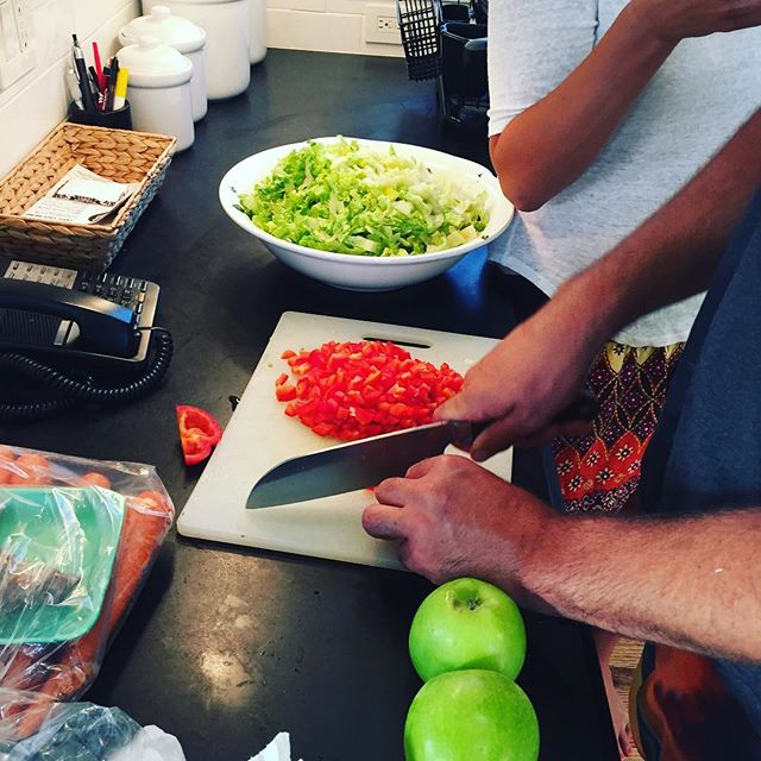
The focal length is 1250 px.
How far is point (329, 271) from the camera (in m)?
1.316
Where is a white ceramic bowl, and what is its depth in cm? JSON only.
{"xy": [366, 265], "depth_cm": 128.6}
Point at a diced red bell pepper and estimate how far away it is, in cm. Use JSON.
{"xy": [363, 389], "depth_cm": 118.1}
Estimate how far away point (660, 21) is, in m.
1.125
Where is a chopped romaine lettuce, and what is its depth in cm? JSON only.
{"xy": [363, 202], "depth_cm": 137.3}
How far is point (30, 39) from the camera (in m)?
1.450
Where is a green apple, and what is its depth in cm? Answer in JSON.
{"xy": [471, 719], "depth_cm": 88.8}
